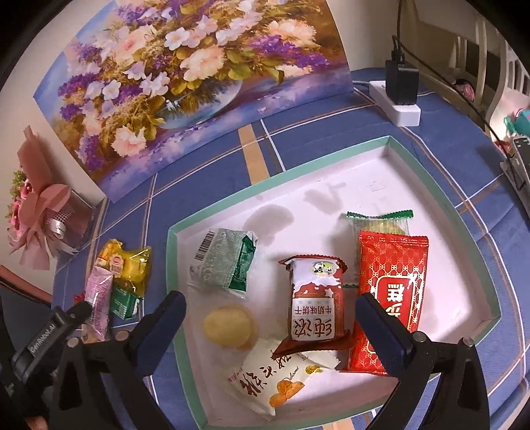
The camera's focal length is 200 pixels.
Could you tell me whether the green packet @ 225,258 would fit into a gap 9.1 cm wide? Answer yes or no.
Yes.

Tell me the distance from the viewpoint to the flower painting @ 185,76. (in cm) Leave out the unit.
24.3

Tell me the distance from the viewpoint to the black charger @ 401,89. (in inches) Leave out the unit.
7.3

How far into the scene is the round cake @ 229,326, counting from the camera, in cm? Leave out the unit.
16.5

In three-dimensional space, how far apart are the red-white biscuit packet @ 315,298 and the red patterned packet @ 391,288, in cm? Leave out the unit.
5.8

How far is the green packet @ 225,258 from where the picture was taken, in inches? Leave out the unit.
7.3

